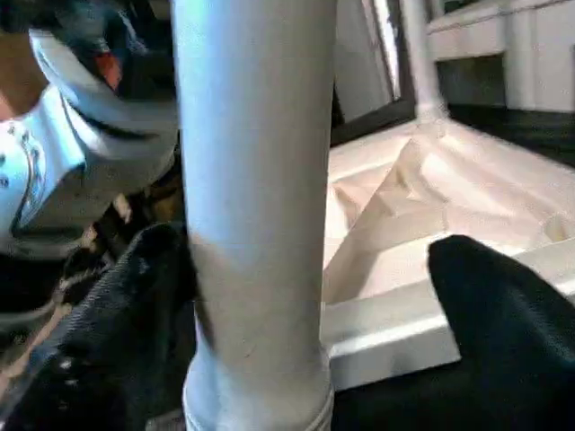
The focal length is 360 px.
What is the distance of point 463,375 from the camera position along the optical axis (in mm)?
252

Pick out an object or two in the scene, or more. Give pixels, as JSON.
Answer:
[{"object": "leg", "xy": [255, 179]}]

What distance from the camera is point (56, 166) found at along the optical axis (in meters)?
0.164

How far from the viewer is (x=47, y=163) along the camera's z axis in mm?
166

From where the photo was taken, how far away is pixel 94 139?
155 mm

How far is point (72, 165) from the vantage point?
0.161m
